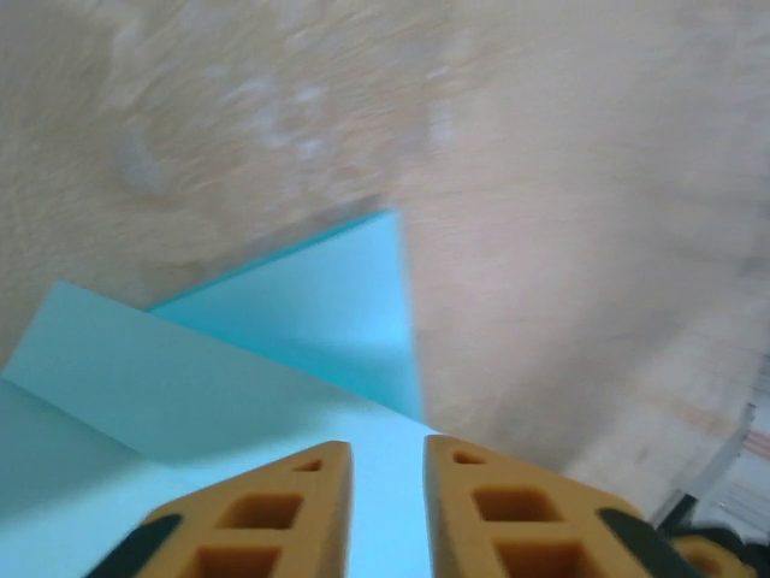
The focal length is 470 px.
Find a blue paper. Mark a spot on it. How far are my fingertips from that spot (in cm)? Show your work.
Where the fingertips would meet: pixel (384, 457), depth ≈ 9.4 cm
Blue paper: pixel (321, 306), depth ≈ 10.7 cm
Ahead = object depth - fingertip depth = 10.7 - 9.4 = 1.3 cm
Right of the fingertips ≈ -1.4 cm
Down from the fingertips ≈ -3.0 cm
Total distance = sqrt(ahead^2 + right^2 + down^2) = sqrt(1.3^2 + (-1.4)^2 + (-3.0)^2) = 3.6 cm
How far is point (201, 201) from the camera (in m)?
0.085
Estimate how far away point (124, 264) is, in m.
0.080
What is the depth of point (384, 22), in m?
0.098
